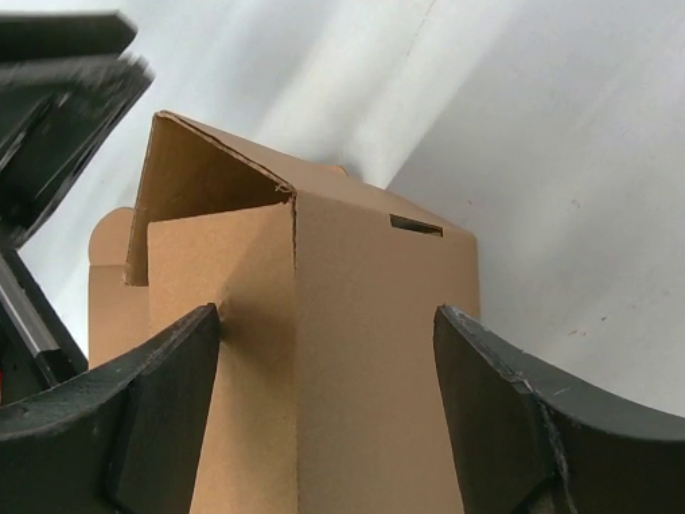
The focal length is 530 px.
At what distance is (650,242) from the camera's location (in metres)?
0.256

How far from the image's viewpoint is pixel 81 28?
0.233m

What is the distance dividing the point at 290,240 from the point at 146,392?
5.9cm

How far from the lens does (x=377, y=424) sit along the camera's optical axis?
0.554 feet

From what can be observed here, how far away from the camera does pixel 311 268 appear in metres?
0.144

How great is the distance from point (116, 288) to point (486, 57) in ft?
1.041

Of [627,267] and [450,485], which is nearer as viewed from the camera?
[450,485]

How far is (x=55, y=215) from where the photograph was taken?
47.7 centimetres

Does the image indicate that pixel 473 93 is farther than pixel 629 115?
Yes

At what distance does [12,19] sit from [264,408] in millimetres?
206

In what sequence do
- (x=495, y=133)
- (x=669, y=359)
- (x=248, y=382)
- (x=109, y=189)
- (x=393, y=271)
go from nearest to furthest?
1. (x=248, y=382)
2. (x=393, y=271)
3. (x=669, y=359)
4. (x=495, y=133)
5. (x=109, y=189)

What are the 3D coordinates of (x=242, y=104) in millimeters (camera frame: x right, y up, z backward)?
(-72, 110, -378)

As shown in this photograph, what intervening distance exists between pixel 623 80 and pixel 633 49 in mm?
15

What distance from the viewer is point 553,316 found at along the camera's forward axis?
0.902 feet

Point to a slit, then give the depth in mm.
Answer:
[416,225], 222 mm

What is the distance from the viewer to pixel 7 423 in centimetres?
6.7

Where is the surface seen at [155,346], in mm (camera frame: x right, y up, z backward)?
(-39, -18, -107)

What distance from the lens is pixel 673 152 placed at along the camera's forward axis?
0.253 meters
